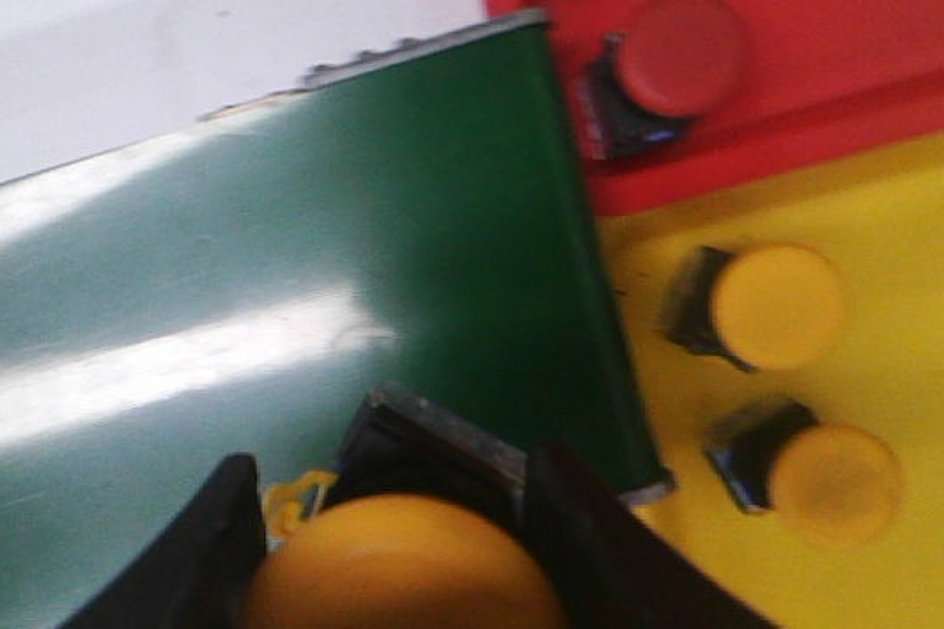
Distance between the yellow button at [778, 309] and the red button at [684, 48] please
A: 0.06 m
B: 0.04 m
C: 0.08 m
-> C: 0.08 m
How wide is the yellow button at [778, 309] from the gripper's point of view?
A: 0.07 m
B: 0.04 m
-> B: 0.04 m
How much distance separates the camera from the red button at [684, 48]?
A: 0.18 m
B: 0.26 m
C: 0.37 m
D: 0.12 m
-> B: 0.26 m
